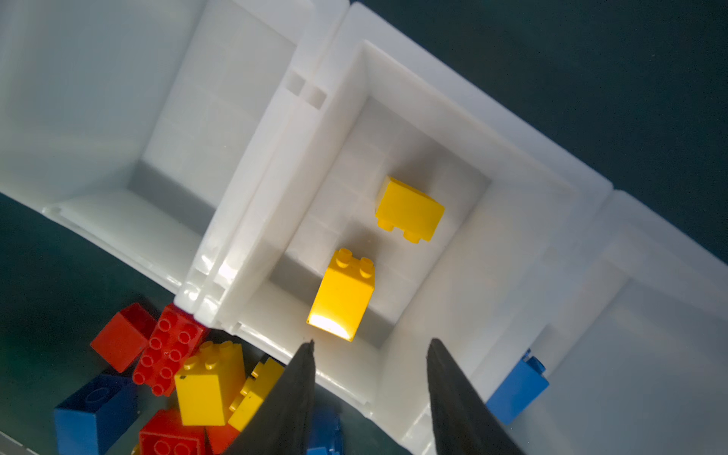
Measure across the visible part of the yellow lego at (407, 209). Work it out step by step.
Real size ≈ 2.2 cm
Opposite edges: (399, 228), (417, 190)
Size in pixels = √((417 - 399)² + (228 - 190)²) = 42 px
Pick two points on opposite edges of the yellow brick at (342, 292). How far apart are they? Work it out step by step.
Real size ≈ 3.2 cm
Opposite edges: (321, 283), (368, 304)
Size in pixels = √((368 - 321)² + (304 - 283)²) = 51 px
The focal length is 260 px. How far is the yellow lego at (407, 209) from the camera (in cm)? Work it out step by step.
Depth = focal length × real size / size in pixels = 260 × 2.2 / 42 = 13.6 cm
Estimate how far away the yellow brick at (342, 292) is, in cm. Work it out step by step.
Depth = focal length × real size / size in pixels = 260 × 3.2 / 51 = 16.3 cm
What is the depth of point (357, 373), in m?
0.17
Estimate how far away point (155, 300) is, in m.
0.21
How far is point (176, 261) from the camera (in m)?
0.16
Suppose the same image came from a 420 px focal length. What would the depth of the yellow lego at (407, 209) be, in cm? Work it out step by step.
Depth = focal length × real size / size in pixels = 420 × 2.2 / 42 = 22.0 cm
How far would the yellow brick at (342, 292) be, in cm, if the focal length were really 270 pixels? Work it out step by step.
Depth = focal length × real size / size in pixels = 270 × 3.2 / 51 = 16.9 cm
